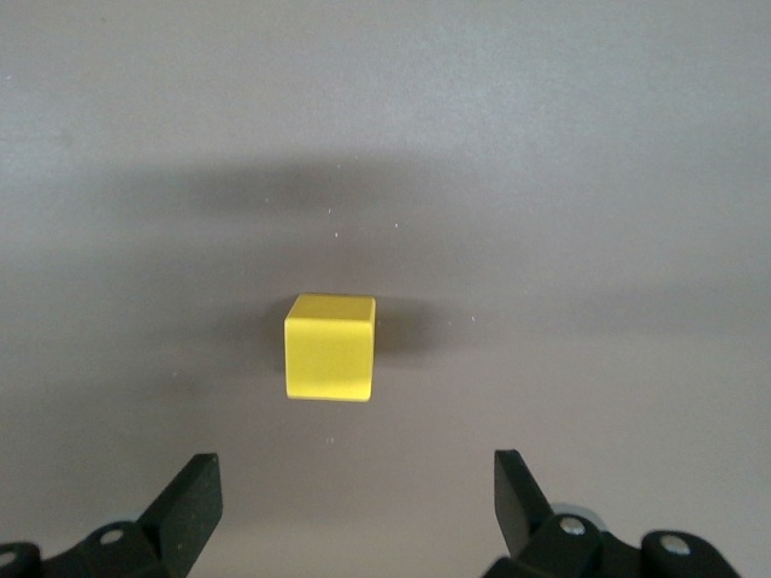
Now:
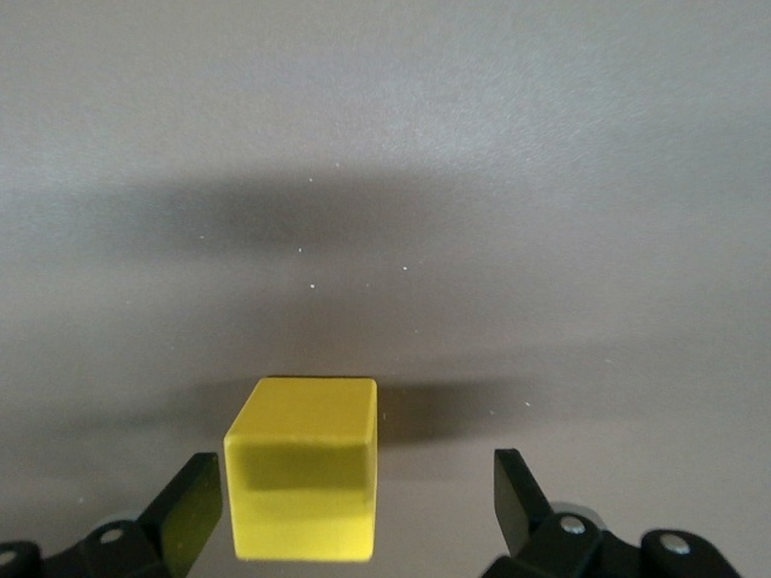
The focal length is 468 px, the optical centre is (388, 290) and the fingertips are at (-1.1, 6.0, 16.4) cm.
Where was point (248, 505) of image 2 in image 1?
[297, 362]
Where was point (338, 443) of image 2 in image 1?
[353, 326]
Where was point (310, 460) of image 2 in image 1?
[335, 336]
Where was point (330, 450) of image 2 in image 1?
[348, 331]
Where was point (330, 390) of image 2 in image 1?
[345, 302]
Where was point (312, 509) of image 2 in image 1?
[335, 366]
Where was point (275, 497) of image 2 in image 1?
[313, 357]
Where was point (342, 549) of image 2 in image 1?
[352, 392]
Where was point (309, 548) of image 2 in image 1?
[331, 390]
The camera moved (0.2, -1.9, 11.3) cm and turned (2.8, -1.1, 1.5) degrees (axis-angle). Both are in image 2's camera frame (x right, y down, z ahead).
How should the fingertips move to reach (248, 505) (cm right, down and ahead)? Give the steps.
Match in image 1: (297, 362)
Lens distortion: small
With the camera's turn undone = (297, 362) rotated by (-2.8, 1.1, -1.5) degrees = (308, 388)
Parallax in y = 388 - 505 = -117 px
Pixels from centre = 388 - 290 = 98 px
Depth = (focal length * move down - pixels from centre * move ahead) / parallax = (468 * (-1.9) - 98 * 11.3) / (-117) = (-889.2 - 1107.4) / (-117) = -1996.6 / (-117) = 17.1 cm
Right of the camera = (x - centre x) * depth / focal length = (248 - 388) * 17.1 / 468 = -5.1 cm
Down from the camera = (y - centre y) * depth / focal length = (505 - 290) * 17.1 / 468 = 7.9 cm
From the fingertips = (right, down, depth) - fingertips = (-5.1, 7.9, 17.1) - (-1.1, 6.0, 16.4) = (-4.0, 1.9, 0.7) cm
Would closing now pinch that exact spot? no
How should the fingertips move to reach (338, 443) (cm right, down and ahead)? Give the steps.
Match in image 1: (353, 326)
Lens distortion: small
With the camera's turn undone = (353, 326) rotated by (-2.8, 1.1, -1.5) degrees = (363, 350)
Parallax in y = 350 - 443 = -93 px
Pixels from centre = 350 - 290 = 60 px
Depth = (focal length * move down - pixels from centre * move ahead) / parallax = (468 * (-1.9) - 60 * 11.3) / (-93) = (-889.2 - 678) / (-93) = -1567.2 / (-93) = 16.9 cm
Right of the camera = (x - centre x) * depth / focal length = (338 - 388) * 16.9 / 468 = -1.8 cm
Down from the camera = (y - centre y) * depth / focal length = (443 - 290) * 16.9 / 468 = 5.5 cm
From the fingertips = (right, down, depth) - fingertips = (-1.8, 5.5, 16.9) - (-1.1, 6.0, 16.4) = (-0.7, -0.5, 0.5) cm
Would closing now pinch that exact spot? maybe
